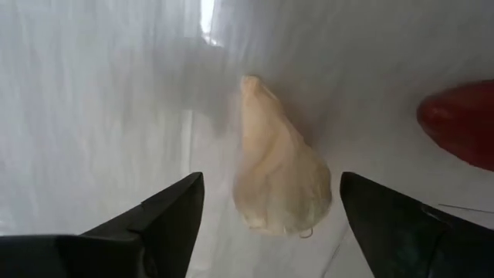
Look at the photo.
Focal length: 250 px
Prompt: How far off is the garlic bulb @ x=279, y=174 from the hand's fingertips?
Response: 0.6 centimetres

